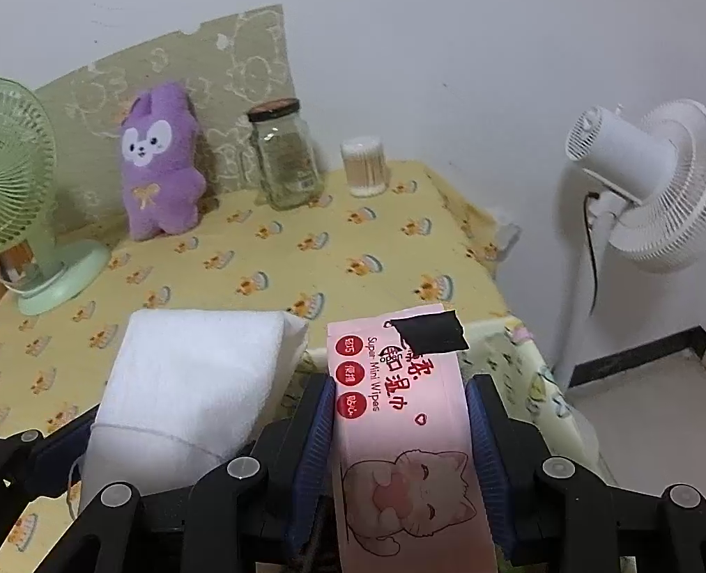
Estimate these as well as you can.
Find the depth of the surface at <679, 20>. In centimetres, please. Somewhere near 49.7 centimetres.
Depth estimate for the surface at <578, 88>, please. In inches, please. Roughly 23.3 inches.
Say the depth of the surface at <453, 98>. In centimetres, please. It's roughly 60.4 centimetres from the lens.
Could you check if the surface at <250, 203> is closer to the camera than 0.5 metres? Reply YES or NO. NO
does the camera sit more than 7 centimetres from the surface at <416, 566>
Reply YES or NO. YES
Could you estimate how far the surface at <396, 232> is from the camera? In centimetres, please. Its depth is about 46.8 centimetres.
